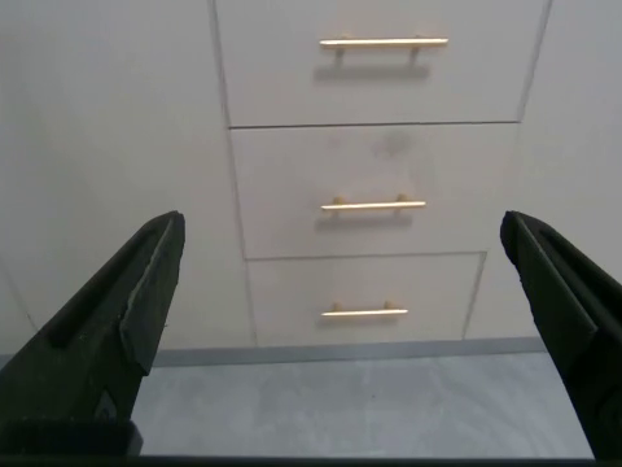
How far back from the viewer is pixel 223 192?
0.666 meters

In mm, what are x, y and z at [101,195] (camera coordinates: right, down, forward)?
(-328, -60, 660)

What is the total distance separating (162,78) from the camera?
560 mm

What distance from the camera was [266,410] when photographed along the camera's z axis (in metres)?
0.795

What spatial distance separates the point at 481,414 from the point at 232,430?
46.0 centimetres

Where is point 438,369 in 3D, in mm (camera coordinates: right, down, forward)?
(262, 278, 858)

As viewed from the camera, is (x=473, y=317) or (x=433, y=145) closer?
(x=433, y=145)

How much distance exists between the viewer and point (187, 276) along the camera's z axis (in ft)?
2.507

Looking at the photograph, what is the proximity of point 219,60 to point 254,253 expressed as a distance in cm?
32.6

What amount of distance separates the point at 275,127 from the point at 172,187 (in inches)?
7.42

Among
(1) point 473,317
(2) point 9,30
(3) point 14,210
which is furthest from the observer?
(1) point 473,317

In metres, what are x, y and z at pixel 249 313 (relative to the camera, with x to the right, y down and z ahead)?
(-0.120, 0.157, 0.829)

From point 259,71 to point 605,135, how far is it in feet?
1.753

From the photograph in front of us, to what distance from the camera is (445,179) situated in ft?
2.207

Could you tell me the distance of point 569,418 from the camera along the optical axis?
2.535 feet

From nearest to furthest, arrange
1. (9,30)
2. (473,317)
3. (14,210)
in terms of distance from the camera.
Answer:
(9,30) < (14,210) < (473,317)

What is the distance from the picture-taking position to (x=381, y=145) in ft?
2.076

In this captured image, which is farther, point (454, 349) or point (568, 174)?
point (454, 349)

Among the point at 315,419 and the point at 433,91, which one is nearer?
the point at 433,91

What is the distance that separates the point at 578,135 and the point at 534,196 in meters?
0.114

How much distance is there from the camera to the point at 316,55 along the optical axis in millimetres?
554

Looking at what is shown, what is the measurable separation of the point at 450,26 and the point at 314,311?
544mm

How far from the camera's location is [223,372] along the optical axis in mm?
865
